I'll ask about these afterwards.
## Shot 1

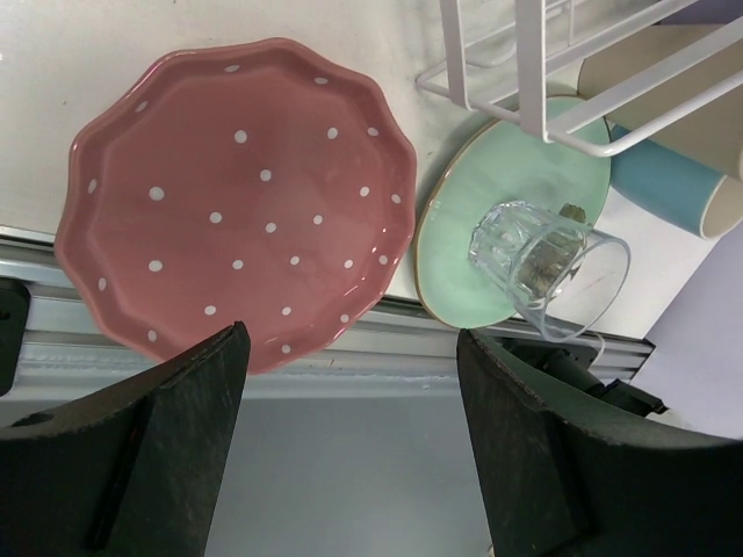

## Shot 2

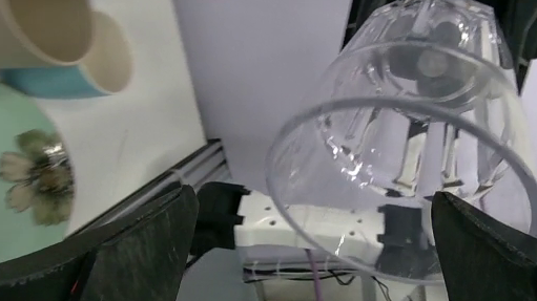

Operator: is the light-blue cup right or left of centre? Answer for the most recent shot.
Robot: left
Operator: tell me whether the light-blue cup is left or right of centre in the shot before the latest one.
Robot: right
